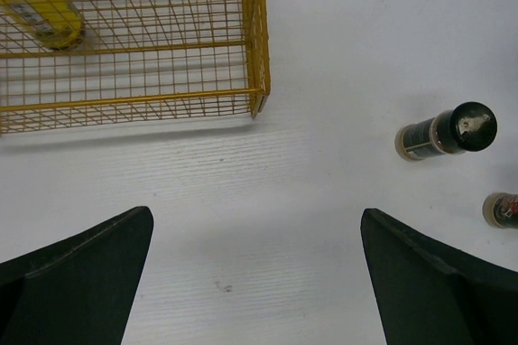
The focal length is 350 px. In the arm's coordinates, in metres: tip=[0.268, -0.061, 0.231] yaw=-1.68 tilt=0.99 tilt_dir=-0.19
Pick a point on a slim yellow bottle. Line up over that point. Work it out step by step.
Slim yellow bottle: pixel (37, 4)
Going straight down, the gripper lands at: (238, 211)
Gap right in the picture ≈ -0.146 m
Gap up in the picture ≈ 0.142 m
Picture right, in the arm's axes = (cos(yaw), sin(yaw)) = (cos(-1.68), sin(-1.68)) = (-0.109, -0.994)
Picture up, in the arm's axes = (-sin(yaw), cos(yaw)) = (0.994, -0.109)
Move = gap right * picture right + gap up * picture up = -0.146 * (-0.109, -0.994) + 0.142 * (0.994, -0.109) = (0.157, 0.130) m
New position = tip + move = (0.268, -0.061) + (0.157, 0.130) = (0.425, 0.069) m
Length of the move = sqrt(0.157^2 + 0.130^2) = 0.204 m
Lined up before the move (within 0.02 m)? 0.204 >= 0.02, so no
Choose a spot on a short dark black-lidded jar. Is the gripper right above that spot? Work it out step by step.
Short dark black-lidded jar: pixel (458, 131)
Going straight down, the gripper lands at: (238, 211)
Gap right in the picture ≈ 0.169 m
Gap up in the picture ≈ 0.064 m
Picture right, in the arm's axes = (cos(yaw), sin(yaw)) = (cos(-1.68), sin(-1.68)) = (-0.109, -0.994)
Picture up, in the arm's axes = (-sin(yaw), cos(yaw)) = (0.994, -0.109)
Move = gap right * picture right + gap up * picture up = 0.169 * (-0.109, -0.994) + 0.064 * (0.994, -0.109) = (0.045, -0.175) m
New position = tip + move = (0.268, -0.061) + (0.045, -0.175) = (0.313, -0.236) m
Length of the move = sqrt(0.045^2 + (-0.175)^2) = 0.181 m
Lined up (within 0.02 m)? 0.181 >= 0.02, so no
